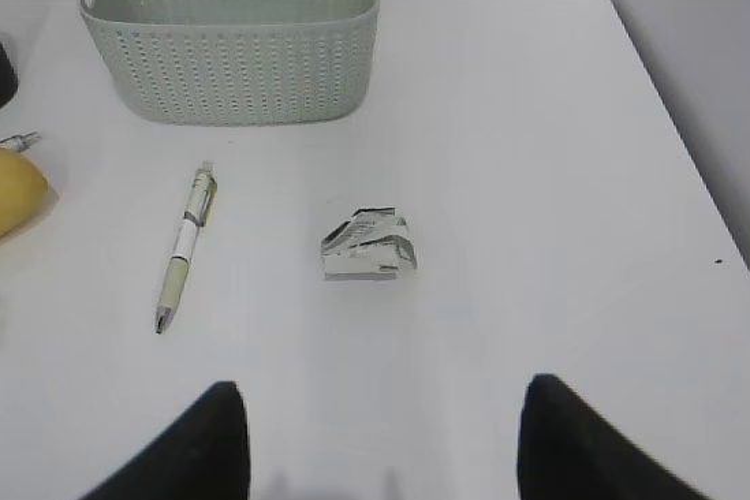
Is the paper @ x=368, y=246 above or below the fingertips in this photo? The paper @ x=368, y=246 appears above the fingertips in the photo.
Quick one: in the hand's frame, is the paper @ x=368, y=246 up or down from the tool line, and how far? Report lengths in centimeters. Move 8.1 cm down.
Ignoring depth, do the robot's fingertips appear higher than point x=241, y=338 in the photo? No.
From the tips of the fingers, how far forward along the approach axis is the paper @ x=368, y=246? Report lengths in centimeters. Estimated 30.3 cm.
